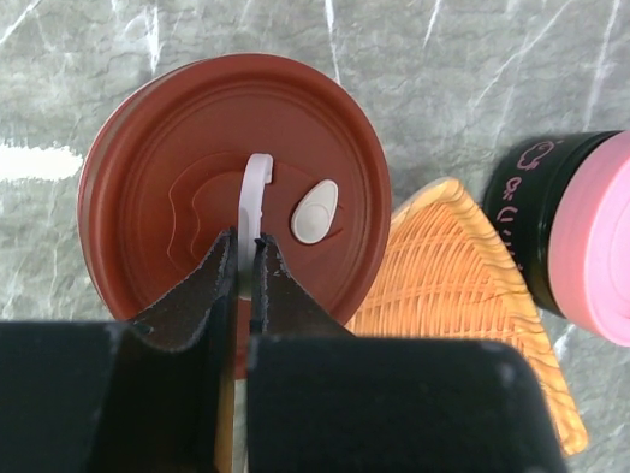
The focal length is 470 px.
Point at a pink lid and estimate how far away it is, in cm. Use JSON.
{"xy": [604, 225], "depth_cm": 23.5}
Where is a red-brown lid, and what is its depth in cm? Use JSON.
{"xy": [168, 157], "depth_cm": 15.0}
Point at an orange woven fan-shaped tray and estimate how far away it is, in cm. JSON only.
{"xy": [449, 281], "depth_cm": 27.8}
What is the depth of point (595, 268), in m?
0.239
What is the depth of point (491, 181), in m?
0.311
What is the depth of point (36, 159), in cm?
22.2
